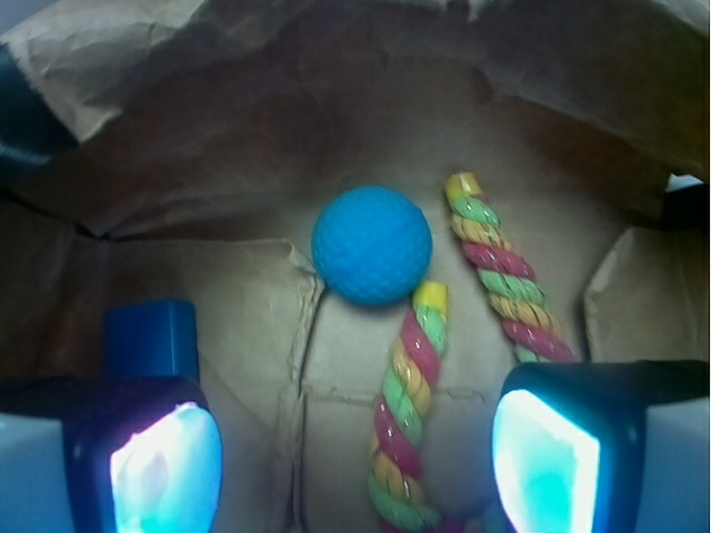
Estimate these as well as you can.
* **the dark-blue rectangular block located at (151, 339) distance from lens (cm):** 12.9
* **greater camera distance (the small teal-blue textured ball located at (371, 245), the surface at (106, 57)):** small teal-blue textured ball located at (371, 245)
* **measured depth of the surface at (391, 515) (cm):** 10.9
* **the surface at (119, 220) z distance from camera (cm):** 14.0
